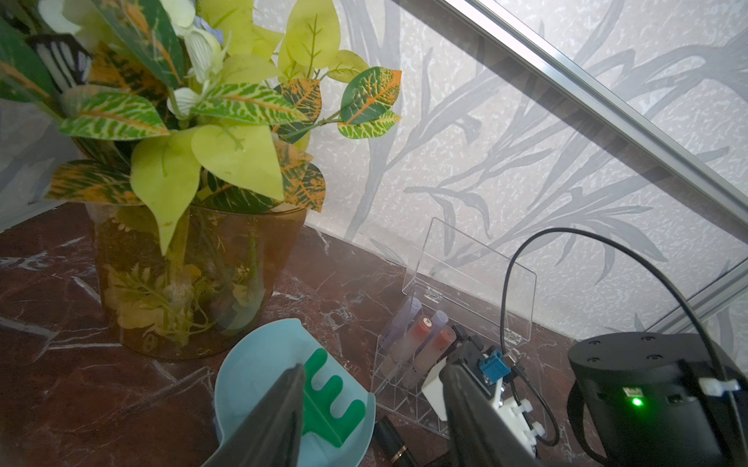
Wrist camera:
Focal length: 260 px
Query: What's the forward offset of the black lipstick seen at (x=391, y=441) from the fingertips along the tool axis? Reply in plain English.
Result: 0.078 metres in the pointing direction.
Query: How far do the fingertips need to slide left or right to match up with the black lipstick seen at (x=391, y=441)? Reply in plain English.
Result: Should be 0.018 metres right.
Query: Given the wrist camera frame, should the end effector be moved up or down to point directly at the black lipstick seen at (x=391, y=441)? Reply in plain English.
Result: Down, in the camera frame.
